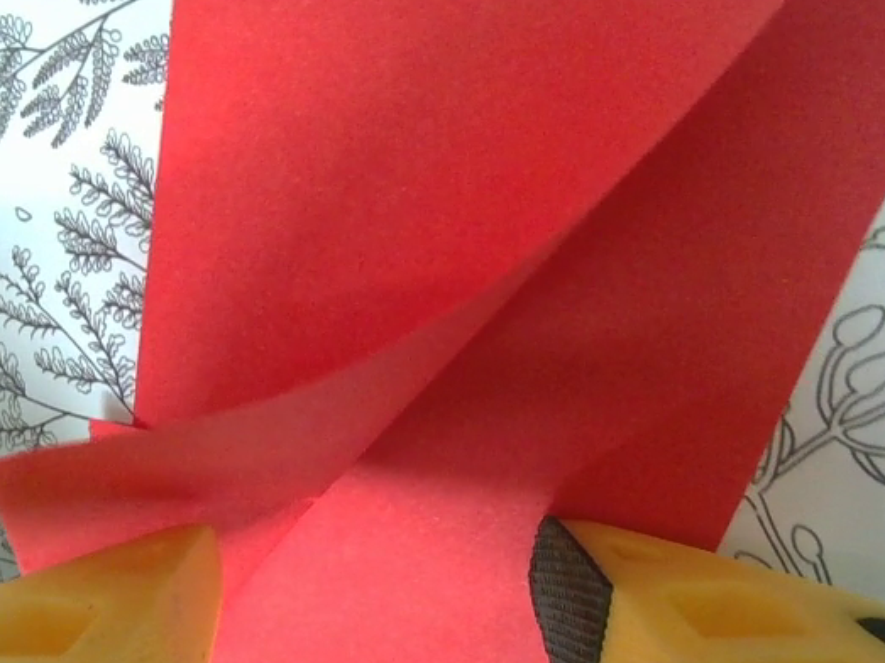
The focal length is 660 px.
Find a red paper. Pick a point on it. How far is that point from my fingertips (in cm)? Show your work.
Where the fingertips would meet: pixel (385, 550), depth: about 9.3 cm
Red paper: pixel (418, 80), depth: about 8.6 cm
Forward = object depth - fingertip depth = 8.6 - 9.3 = -0.7 cm
Right of the fingertips: about 0.4 cm
Down from the fingertips: about -6.4 cm
Straight-line distance = sqrt(forward^2 + right^2 + down^2) = sqrt((-0.7)^2 + 0.4^2 + (-6.4)^2) = 6.5 cm
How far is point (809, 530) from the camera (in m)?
0.08
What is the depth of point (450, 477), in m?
0.10
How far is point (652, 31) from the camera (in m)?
0.07
